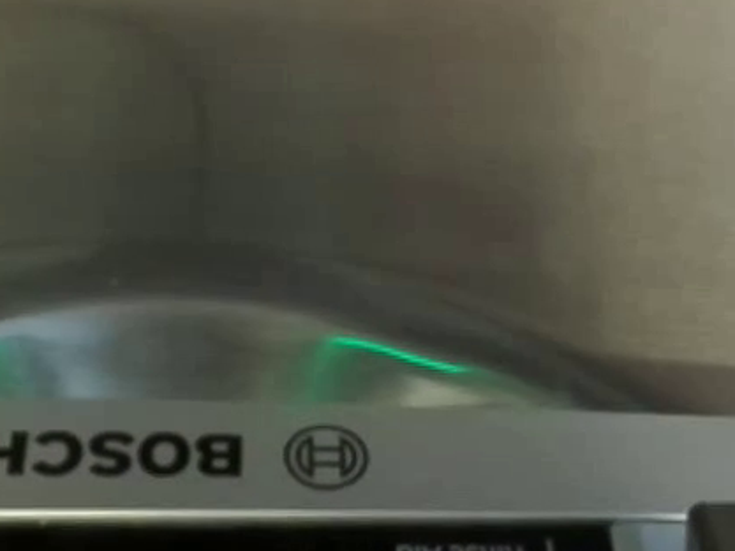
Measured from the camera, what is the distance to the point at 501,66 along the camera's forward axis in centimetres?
29.1

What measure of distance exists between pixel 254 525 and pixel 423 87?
13.3 cm

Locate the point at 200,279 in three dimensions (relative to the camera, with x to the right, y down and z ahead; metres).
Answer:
(-0.028, 0.001, 0.227)

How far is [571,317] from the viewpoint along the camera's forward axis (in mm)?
231

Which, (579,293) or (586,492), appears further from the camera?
(579,293)

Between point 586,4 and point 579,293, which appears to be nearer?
point 579,293

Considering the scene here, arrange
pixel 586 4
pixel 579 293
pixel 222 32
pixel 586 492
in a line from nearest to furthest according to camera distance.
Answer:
1. pixel 586 492
2. pixel 579 293
3. pixel 222 32
4. pixel 586 4

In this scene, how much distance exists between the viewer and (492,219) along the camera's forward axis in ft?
0.819

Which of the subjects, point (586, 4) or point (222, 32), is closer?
point (222, 32)

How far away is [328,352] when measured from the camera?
0.217 m

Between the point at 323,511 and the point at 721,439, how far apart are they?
6.4 cm

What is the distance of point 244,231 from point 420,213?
34 millimetres

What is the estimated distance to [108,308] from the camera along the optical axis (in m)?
0.220

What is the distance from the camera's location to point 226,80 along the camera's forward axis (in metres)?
0.274

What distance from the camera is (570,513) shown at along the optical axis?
181mm

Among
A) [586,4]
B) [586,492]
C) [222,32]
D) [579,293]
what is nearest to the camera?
[586,492]

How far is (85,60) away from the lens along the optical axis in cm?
27.2

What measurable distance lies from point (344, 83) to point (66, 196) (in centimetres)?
6.7

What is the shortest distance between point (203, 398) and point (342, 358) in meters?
0.025

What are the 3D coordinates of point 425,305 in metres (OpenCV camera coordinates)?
(0.011, 0.005, 0.229)

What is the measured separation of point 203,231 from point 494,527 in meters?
0.086

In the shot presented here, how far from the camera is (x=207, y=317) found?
0.724 feet

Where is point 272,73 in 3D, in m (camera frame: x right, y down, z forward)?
(-0.019, -0.041, 0.277)
